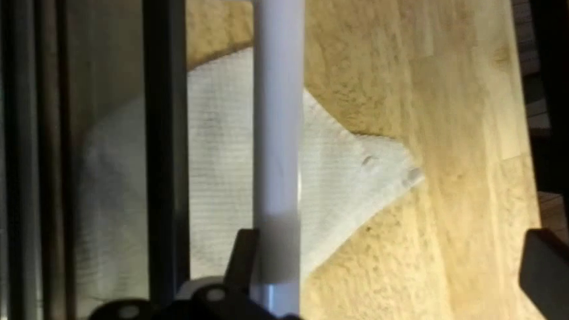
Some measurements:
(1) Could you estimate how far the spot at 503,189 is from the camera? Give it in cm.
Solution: 41.0 centimetres
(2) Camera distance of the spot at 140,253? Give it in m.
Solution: 0.322 metres
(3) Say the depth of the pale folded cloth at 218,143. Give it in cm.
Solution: 32.4 centimetres
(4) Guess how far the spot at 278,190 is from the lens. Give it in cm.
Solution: 15.3 centimetres
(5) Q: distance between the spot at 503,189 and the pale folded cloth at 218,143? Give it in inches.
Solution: 9.9 inches
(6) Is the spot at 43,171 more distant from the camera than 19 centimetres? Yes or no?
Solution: yes
